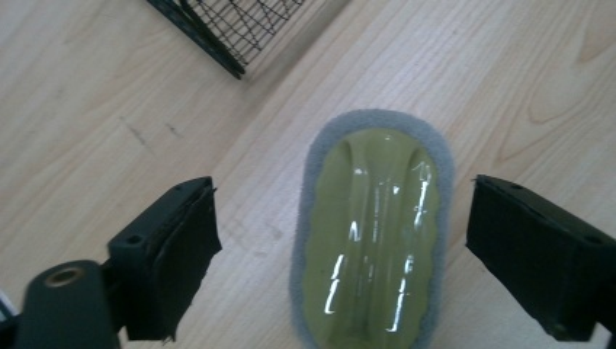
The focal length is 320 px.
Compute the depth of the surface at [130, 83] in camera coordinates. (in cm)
22.9 centimeters
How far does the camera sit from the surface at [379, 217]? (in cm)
14.3 centimeters
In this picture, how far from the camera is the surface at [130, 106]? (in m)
0.227 meters
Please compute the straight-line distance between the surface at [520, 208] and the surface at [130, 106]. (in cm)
24.2 centimeters
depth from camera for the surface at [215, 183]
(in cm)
20.9 centimeters
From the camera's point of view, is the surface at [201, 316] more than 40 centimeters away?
No
